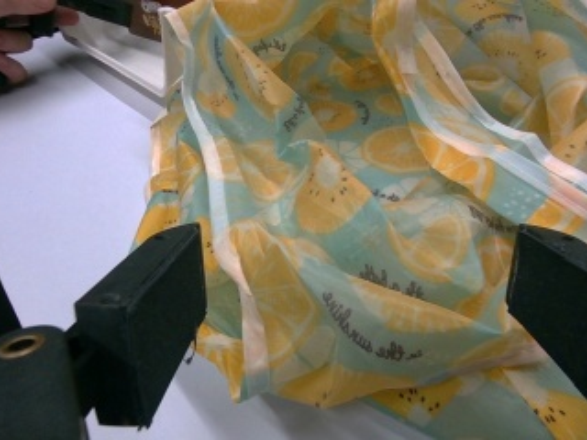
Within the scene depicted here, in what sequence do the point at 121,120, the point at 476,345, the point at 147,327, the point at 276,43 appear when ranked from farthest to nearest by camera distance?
the point at 121,120 > the point at 276,43 > the point at 476,345 > the point at 147,327

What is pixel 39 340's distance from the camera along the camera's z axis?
0.07 meters

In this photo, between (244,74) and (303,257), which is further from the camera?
(244,74)

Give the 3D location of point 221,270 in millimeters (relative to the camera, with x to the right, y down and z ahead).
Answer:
(-27, 19, 154)

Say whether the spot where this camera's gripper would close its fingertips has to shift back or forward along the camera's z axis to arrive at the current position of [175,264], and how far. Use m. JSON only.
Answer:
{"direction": "back", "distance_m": 0.028}

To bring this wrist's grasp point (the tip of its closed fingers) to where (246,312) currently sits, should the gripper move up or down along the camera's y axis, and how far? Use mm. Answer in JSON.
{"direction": "down", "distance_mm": 24}

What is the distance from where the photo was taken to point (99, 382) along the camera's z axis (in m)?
0.07

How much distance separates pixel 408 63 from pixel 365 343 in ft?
0.43

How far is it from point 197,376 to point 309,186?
0.09 meters

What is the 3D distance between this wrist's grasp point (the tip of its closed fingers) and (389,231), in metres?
0.02

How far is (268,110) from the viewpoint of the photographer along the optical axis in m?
0.19

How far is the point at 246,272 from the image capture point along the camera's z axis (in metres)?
0.13

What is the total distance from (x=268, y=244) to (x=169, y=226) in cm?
9.9

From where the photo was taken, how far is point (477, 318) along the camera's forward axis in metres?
0.12

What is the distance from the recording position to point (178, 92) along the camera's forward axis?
0.25 m

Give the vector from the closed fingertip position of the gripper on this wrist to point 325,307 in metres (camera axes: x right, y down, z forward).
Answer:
(-0.007, 0.020, 0.009)

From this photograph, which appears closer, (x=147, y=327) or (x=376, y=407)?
(x=147, y=327)

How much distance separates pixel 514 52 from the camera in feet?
0.71

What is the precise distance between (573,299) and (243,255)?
0.10 metres

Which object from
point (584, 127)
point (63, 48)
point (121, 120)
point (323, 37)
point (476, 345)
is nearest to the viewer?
point (476, 345)

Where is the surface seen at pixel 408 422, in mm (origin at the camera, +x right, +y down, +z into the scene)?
(40, 71, 136)

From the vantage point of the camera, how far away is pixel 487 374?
5.18 inches

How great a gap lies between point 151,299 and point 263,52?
19.3 centimetres

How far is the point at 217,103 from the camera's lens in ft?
0.70

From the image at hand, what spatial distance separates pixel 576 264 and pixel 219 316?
0.12m

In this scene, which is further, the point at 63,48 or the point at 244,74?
the point at 63,48

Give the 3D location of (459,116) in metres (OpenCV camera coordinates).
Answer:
(0.076, -0.047, 0.177)
